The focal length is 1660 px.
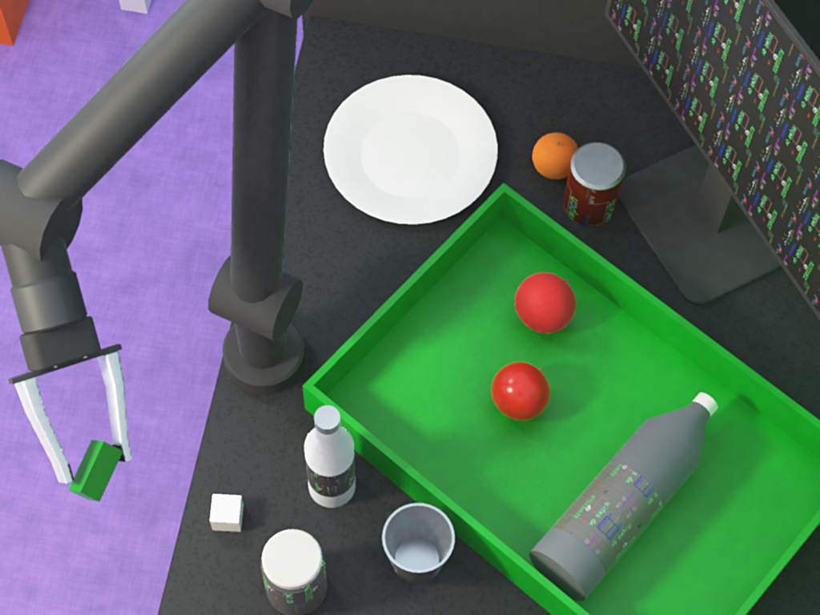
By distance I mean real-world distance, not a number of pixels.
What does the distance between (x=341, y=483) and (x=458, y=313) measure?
0.32 metres

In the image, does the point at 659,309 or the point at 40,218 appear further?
the point at 659,309

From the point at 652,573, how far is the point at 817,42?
30.63 inches

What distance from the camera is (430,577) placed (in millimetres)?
2063

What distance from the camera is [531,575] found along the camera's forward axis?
2.02 m

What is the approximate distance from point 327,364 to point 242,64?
1.806 ft

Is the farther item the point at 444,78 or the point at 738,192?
the point at 444,78

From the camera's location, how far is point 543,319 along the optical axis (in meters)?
2.18

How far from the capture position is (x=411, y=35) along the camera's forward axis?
244.9 centimetres

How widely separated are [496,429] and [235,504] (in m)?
0.35

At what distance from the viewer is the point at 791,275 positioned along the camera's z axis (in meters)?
2.12

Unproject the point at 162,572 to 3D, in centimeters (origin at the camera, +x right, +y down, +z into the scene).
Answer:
(-41.4, 44.5, 278.9)

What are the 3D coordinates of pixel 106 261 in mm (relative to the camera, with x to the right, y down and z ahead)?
(-556, -84, 3044)

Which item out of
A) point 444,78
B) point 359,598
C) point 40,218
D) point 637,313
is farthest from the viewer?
point 444,78

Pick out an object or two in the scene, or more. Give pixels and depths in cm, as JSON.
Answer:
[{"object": "jar", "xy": [294, 572], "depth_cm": 196.2}, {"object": "monitor", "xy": [745, 139], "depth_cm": 207.5}]

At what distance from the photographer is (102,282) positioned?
3.02 metres

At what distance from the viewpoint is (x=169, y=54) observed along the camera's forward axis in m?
1.61

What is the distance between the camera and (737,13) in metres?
1.95
